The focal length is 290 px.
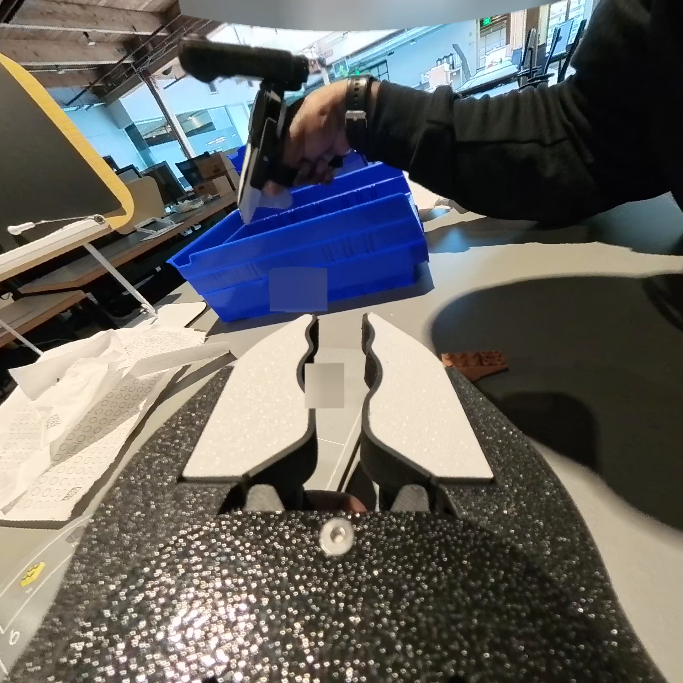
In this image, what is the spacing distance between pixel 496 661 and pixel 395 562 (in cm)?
1.6

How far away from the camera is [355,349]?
0.27 m

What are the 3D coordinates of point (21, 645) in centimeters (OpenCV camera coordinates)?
(-16.1, 15.2, 14.4)

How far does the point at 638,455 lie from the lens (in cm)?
14.4

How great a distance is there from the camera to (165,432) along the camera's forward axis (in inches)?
2.81

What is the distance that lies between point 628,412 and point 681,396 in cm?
2.9

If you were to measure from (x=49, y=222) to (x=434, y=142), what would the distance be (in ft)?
1.66

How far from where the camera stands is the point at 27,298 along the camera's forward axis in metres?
1.58

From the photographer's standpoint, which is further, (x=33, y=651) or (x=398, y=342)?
(x=398, y=342)

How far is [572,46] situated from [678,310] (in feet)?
16.40

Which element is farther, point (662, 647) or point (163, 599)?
point (662, 647)

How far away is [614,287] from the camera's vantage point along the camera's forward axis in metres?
0.24

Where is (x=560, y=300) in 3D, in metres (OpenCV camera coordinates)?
(0.186, -0.035, 0.243)

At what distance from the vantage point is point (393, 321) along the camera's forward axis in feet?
0.95

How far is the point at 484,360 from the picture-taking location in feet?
0.64

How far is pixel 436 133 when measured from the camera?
0.32m

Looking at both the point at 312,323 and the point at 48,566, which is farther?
the point at 48,566

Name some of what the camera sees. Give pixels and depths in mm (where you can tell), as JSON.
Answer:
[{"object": "brown lego plate", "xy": [475, 364], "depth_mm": 197}, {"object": "bin", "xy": [306, 258]}]
